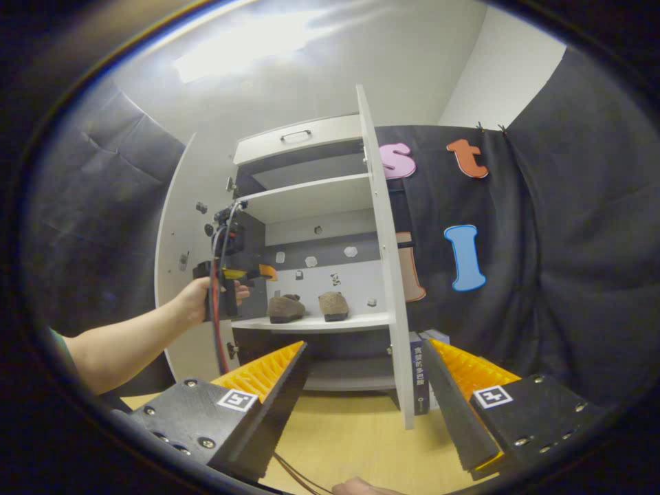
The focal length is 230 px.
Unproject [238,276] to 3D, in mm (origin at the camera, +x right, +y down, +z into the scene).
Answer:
(-176, 59, 390)

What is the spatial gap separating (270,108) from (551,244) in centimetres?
253.7

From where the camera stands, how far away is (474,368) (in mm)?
85

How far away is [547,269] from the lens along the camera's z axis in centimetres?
63.3

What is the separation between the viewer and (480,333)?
2.403 feet

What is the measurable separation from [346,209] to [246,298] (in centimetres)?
55.6

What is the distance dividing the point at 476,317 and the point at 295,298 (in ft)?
2.491

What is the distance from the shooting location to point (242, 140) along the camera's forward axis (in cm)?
77.2

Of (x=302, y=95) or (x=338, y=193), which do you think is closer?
(x=338, y=193)

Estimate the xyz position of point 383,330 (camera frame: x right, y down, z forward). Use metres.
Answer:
(0.194, 0.358, 0.763)

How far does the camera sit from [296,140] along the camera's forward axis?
2.304ft

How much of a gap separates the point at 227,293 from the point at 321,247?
21.28 inches

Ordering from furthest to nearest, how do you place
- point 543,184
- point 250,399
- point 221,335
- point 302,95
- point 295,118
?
point 295,118, point 302,95, point 543,184, point 221,335, point 250,399

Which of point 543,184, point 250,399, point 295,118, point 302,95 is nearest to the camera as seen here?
point 250,399

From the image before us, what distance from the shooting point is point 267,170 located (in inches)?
31.96

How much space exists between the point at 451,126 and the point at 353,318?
1259 millimetres

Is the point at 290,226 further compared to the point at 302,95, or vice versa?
the point at 302,95

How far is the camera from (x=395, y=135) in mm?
997

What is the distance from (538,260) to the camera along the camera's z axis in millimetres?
695

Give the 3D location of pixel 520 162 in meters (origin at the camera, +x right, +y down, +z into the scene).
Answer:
(1.003, -0.550, 0.777)

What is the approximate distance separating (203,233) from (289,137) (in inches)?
19.11

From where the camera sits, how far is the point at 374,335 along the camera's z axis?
760mm
